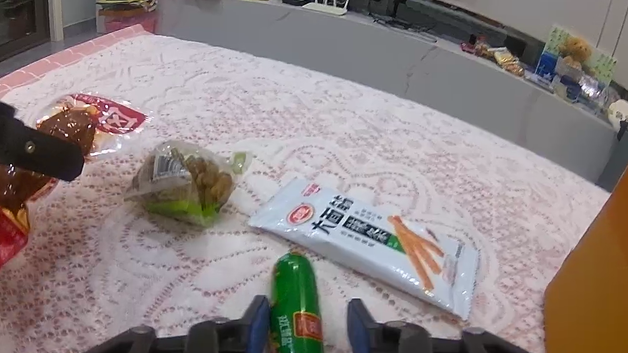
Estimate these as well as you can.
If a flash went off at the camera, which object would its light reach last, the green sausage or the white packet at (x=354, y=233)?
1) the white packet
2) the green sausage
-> 1
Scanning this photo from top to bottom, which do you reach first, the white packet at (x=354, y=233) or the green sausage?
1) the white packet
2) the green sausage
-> 1
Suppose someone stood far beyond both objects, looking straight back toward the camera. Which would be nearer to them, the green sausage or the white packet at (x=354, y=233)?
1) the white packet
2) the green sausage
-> 1
